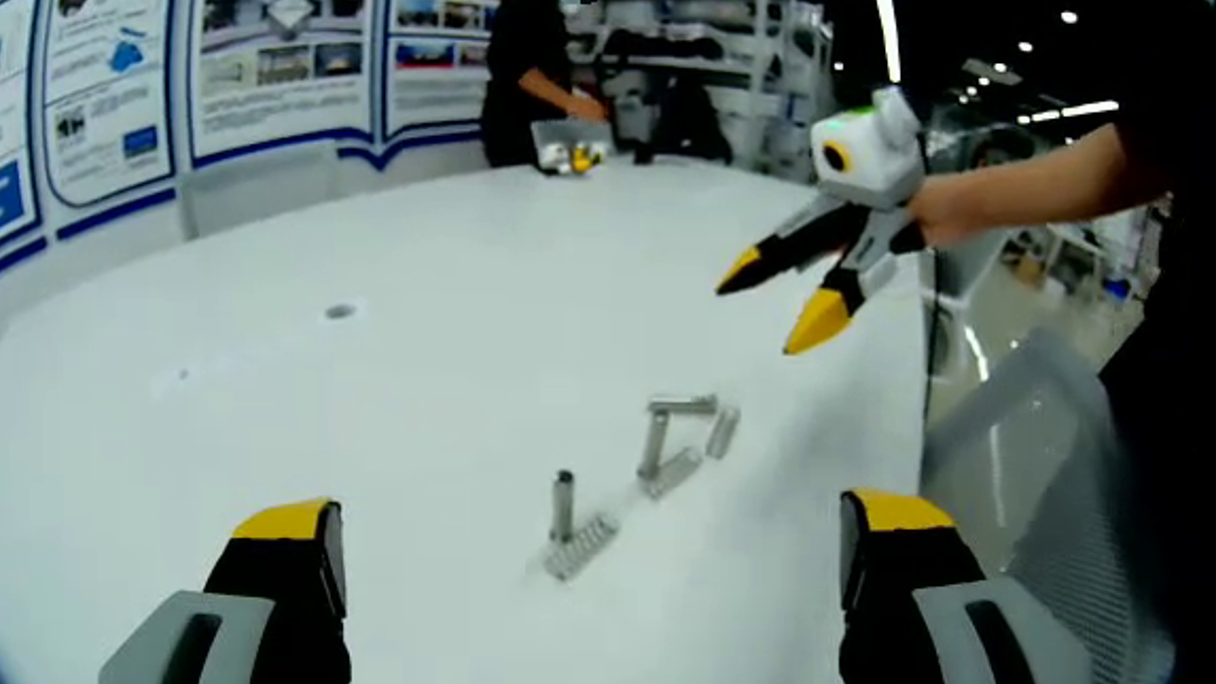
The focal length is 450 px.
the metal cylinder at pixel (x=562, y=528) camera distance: 242 millimeters
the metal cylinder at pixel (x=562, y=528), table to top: 56 millimeters
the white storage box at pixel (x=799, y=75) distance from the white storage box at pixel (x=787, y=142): 583 millimeters
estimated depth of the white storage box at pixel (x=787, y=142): 3192 millimeters
